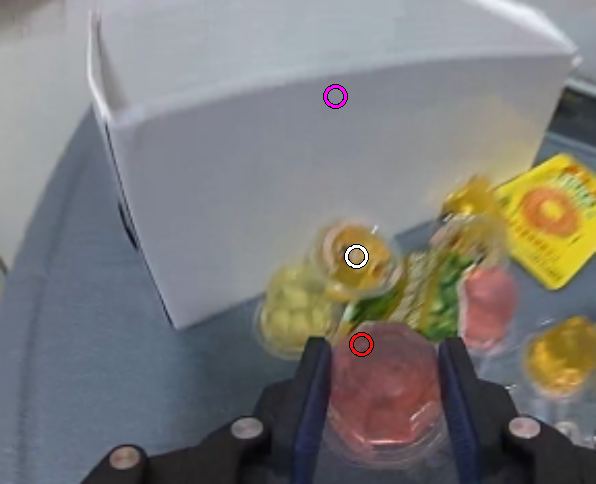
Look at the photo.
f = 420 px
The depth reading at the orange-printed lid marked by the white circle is 0.204 metres.
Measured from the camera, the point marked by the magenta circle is 0.162 metres away.
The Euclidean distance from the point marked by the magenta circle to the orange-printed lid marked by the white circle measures 0.080 metres.
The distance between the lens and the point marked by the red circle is 0.117 metres.
